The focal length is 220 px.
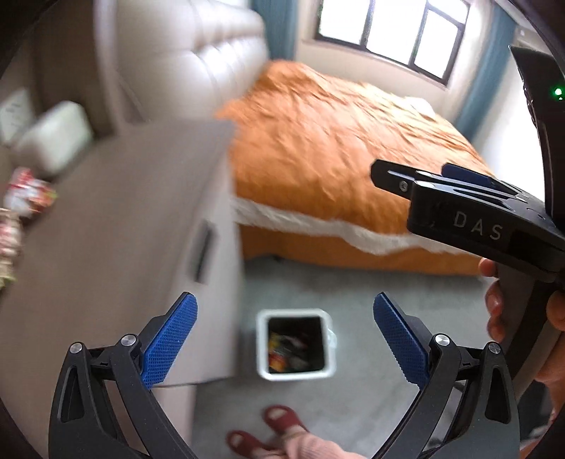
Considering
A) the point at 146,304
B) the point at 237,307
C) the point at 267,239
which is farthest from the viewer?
the point at 267,239

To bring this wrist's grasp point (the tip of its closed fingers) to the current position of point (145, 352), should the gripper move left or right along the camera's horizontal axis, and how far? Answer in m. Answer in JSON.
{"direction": "left", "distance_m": 0.051}

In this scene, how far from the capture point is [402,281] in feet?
3.423

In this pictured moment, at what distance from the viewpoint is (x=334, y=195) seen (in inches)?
24.62

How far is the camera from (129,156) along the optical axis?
21.3 cm

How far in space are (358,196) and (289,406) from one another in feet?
2.696

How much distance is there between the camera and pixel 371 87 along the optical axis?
4.928ft

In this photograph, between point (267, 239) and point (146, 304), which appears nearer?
point (146, 304)

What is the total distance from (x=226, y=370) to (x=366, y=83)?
2.337 m

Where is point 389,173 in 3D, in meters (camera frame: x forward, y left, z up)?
(0.111, -0.062, 0.037)

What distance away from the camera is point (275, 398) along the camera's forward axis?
2.271 feet

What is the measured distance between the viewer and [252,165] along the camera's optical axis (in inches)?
24.89

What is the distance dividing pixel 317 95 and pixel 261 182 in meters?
0.891

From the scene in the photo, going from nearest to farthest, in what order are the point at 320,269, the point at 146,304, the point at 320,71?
the point at 146,304
the point at 320,269
the point at 320,71

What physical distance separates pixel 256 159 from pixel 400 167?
0.596 m

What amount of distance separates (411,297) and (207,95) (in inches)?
50.85

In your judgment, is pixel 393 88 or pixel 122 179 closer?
pixel 122 179

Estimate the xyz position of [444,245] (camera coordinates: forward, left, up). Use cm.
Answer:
(69.2, -64.5, -3.1)

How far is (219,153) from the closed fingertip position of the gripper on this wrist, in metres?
0.174

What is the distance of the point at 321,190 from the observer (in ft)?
2.044

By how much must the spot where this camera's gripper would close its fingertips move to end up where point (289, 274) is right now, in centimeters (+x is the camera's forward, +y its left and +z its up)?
(88.8, -3.4, -13.9)

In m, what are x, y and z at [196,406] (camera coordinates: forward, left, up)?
(0.625, 0.342, -0.677)

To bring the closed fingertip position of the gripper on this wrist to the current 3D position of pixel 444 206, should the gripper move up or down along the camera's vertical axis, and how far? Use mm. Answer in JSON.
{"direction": "up", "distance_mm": 47}

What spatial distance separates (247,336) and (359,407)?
591 millimetres

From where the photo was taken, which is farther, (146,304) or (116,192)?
(116,192)

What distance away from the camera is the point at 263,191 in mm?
615

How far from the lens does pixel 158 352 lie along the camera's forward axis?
67 millimetres
